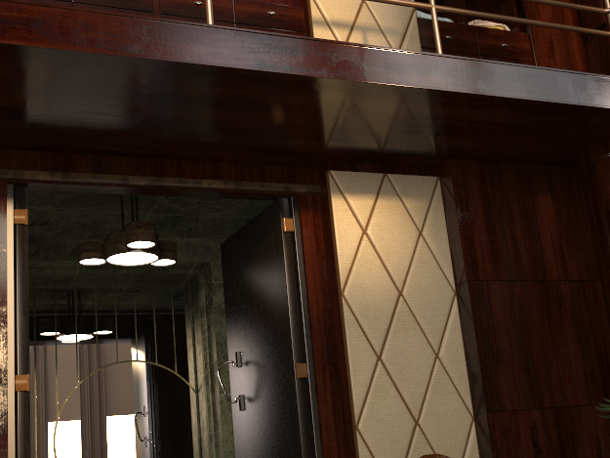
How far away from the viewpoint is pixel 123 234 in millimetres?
4341

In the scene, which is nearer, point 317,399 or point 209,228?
point 317,399

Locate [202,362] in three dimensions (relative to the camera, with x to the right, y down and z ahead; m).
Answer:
(-0.63, 0.82, 5.33)

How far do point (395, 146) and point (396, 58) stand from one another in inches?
25.3

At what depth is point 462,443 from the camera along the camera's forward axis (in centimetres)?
384

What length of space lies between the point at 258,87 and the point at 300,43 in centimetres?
23

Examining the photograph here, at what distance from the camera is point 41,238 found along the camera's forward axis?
5026mm

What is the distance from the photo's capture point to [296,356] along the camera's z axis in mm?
3858

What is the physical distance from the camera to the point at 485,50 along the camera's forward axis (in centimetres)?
469

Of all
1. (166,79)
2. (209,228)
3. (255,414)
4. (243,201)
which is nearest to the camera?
(166,79)

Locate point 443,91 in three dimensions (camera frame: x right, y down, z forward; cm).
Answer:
(55, -55, 345)

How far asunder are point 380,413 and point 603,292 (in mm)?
1278

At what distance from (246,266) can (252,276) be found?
94 mm

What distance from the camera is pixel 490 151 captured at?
415cm

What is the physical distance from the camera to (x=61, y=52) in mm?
2897

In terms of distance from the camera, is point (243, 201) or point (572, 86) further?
point (243, 201)

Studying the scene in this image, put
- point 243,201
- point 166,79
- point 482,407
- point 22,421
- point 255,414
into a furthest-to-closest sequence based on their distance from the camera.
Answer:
point 243,201 > point 255,414 > point 482,407 > point 22,421 > point 166,79

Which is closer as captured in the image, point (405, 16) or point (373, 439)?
point (373, 439)

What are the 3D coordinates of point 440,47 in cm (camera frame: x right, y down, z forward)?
(56, -74, 356)

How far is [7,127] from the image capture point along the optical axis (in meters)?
3.41

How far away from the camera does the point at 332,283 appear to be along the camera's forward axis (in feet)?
12.9

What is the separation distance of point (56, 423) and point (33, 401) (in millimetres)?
180

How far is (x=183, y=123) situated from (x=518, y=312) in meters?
1.79
